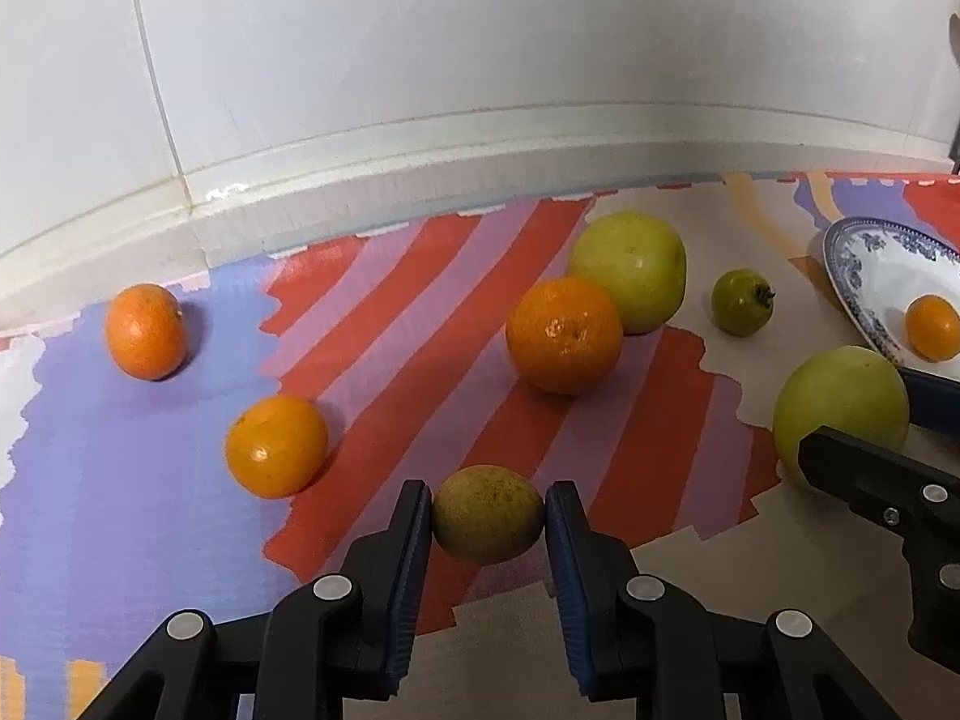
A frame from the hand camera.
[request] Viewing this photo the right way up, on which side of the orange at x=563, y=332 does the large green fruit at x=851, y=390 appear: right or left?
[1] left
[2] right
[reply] [2] right
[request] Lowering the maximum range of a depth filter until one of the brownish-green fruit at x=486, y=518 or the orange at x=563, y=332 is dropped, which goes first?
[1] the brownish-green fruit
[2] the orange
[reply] [2] the orange
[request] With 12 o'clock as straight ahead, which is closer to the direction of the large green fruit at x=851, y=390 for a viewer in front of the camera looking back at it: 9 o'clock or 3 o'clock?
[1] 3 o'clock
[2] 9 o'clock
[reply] [2] 9 o'clock
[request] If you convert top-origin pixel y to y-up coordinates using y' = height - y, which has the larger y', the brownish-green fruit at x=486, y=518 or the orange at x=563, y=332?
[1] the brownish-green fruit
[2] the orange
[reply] [2] the orange
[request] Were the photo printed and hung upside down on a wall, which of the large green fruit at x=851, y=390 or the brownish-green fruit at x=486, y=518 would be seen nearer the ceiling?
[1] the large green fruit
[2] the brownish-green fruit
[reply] [2] the brownish-green fruit
